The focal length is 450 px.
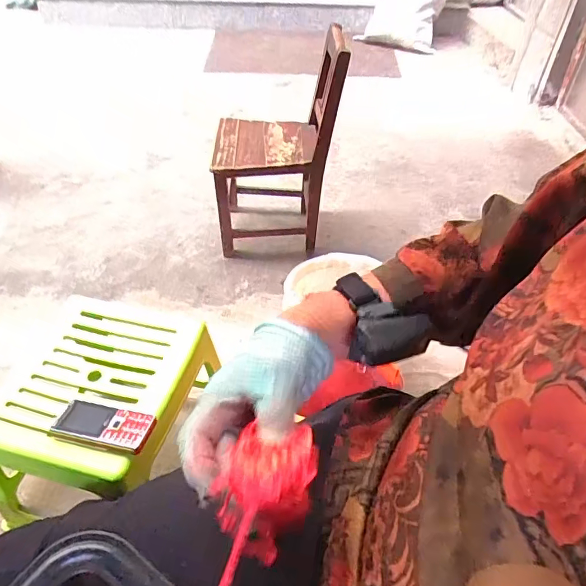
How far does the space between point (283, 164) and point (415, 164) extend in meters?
0.655

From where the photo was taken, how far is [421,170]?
5.100 feet

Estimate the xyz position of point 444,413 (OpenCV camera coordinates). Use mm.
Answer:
(87, 69, 257)

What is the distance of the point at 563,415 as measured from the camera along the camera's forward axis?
16.8 centimetres

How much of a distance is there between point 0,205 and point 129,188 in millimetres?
406

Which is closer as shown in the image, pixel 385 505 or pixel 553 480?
pixel 553 480

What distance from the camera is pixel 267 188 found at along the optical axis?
4.574ft

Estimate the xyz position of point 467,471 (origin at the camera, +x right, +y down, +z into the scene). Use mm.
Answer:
(76, 78, 196)

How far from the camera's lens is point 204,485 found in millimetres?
276

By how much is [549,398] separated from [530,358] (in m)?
0.023

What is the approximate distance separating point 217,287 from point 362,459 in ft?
2.994

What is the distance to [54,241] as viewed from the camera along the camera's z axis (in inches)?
51.84

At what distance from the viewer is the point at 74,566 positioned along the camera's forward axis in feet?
0.663

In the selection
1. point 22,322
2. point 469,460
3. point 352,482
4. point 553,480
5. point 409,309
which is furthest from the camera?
point 22,322

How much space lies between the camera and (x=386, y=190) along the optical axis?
4.920 feet

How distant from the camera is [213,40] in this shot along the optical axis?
2.338 metres

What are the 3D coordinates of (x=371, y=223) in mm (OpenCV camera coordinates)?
(251, -222, 1424)

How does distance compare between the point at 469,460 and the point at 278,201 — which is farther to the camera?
the point at 278,201

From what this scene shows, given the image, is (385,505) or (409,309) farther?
(409,309)

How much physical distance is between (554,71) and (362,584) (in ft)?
6.936

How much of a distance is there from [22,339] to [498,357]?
3.847ft

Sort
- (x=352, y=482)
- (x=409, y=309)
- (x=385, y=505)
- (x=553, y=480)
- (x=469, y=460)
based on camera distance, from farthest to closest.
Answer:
(x=409, y=309), (x=352, y=482), (x=385, y=505), (x=469, y=460), (x=553, y=480)

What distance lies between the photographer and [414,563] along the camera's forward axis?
0.222 meters
